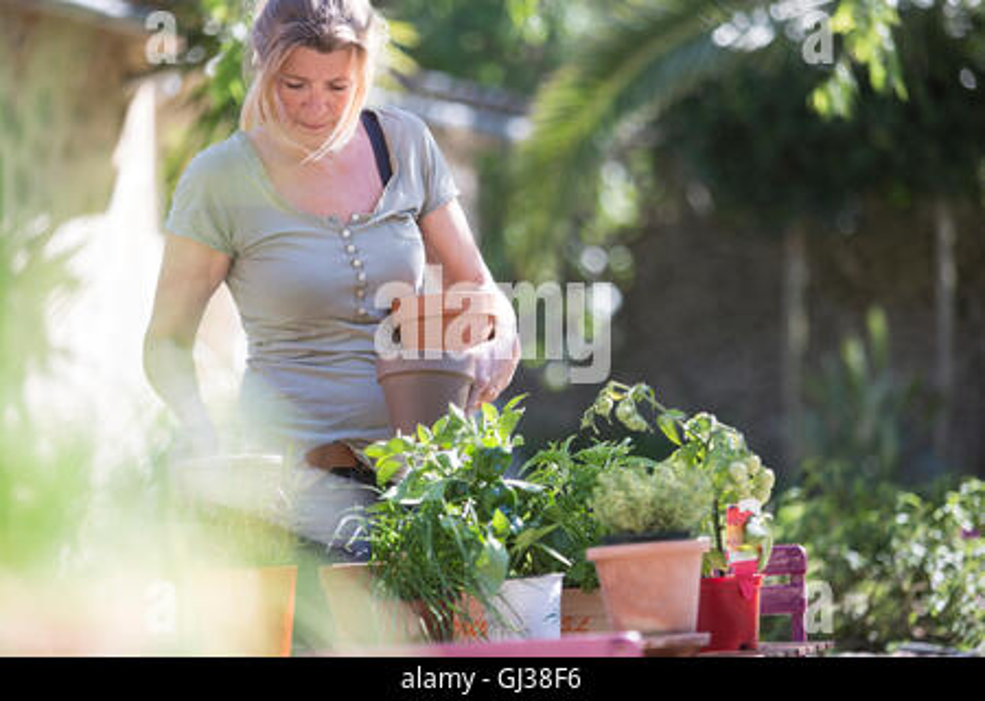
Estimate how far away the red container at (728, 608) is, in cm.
758.5
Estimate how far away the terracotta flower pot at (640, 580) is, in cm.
742.5
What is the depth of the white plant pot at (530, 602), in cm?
758.6
